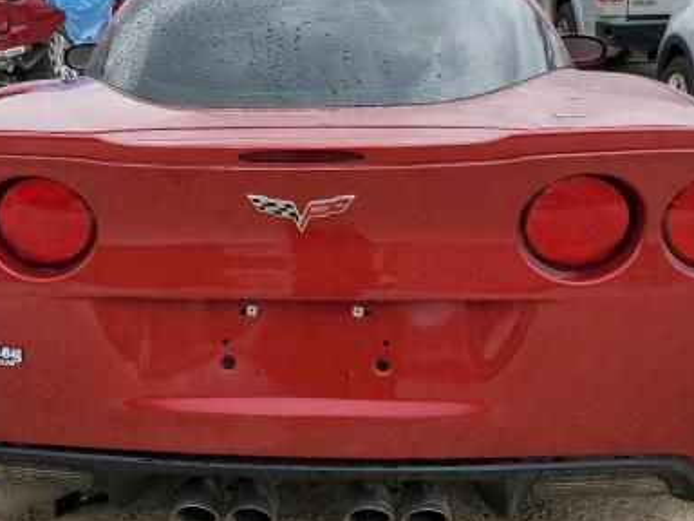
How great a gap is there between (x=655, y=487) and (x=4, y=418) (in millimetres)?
1366

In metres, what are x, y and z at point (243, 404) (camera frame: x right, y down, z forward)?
(-0.21, 0.29, 1.91)

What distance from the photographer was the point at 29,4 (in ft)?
27.1

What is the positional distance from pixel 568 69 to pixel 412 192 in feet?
3.97

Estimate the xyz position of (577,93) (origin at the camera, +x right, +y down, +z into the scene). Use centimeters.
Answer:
(56, -41, 235)

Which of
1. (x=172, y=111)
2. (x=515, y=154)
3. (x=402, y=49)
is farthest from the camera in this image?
(x=402, y=49)

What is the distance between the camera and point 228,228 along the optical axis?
1.81 meters

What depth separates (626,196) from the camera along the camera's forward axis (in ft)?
6.11

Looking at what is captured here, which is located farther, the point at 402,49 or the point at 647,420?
the point at 402,49

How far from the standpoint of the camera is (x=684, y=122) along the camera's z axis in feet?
6.40

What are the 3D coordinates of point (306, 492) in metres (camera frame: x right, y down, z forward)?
(-0.11, 0.64, 2.65)

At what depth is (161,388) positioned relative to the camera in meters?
1.91

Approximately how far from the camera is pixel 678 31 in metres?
6.01

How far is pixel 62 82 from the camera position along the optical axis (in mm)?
2732

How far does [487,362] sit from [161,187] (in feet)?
2.35

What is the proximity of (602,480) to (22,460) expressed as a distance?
1211 mm

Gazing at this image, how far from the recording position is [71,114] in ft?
6.91

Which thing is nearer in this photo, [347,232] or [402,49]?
[347,232]

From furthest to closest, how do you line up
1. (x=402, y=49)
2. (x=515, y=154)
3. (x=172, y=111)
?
(x=402, y=49) > (x=172, y=111) > (x=515, y=154)

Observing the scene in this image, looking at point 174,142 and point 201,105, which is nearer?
point 174,142

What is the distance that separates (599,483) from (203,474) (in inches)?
32.0

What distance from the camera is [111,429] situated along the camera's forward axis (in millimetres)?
1937

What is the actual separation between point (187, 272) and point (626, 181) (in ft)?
2.82
